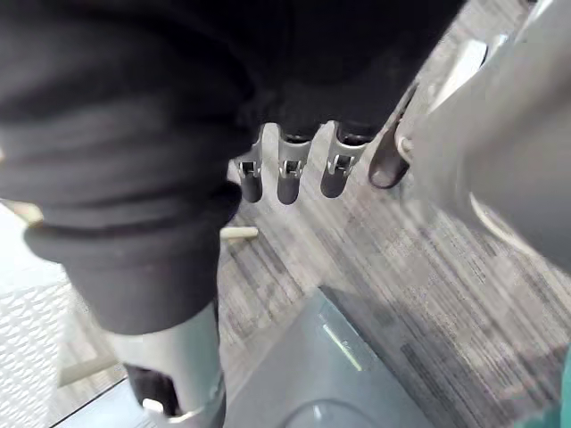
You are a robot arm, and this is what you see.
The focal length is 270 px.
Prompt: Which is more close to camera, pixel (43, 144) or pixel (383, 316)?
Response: pixel (43, 144)

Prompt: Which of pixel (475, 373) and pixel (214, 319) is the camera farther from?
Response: pixel (475, 373)

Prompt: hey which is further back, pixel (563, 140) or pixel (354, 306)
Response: pixel (354, 306)

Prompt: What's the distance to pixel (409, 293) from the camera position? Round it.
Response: 0.56 m

